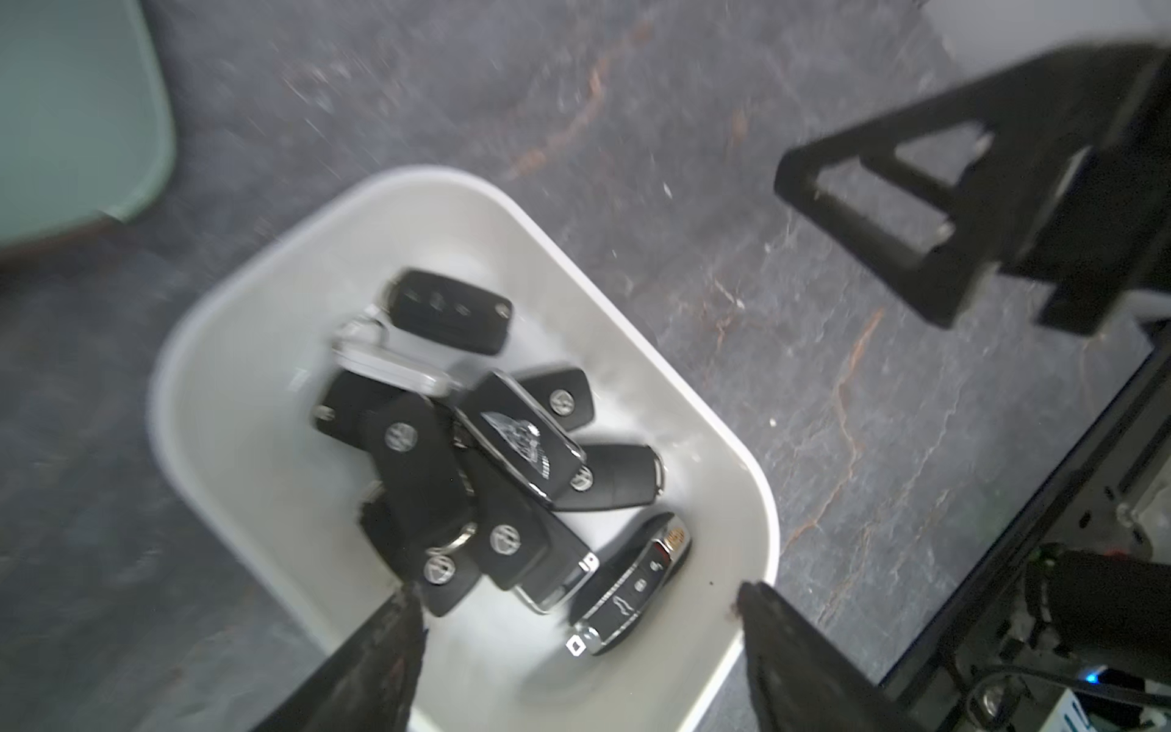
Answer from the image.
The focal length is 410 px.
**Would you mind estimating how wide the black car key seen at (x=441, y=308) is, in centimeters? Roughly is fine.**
Around 3 centimeters across.

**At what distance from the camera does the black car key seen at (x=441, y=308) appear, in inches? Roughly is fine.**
Depth: 9 inches.

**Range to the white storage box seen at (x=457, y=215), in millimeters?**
Its depth is about 208 millimeters.

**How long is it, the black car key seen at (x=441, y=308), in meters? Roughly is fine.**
Around 0.07 meters, longest side.

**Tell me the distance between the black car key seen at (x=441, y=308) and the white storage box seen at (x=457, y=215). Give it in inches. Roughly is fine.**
2 inches or so.

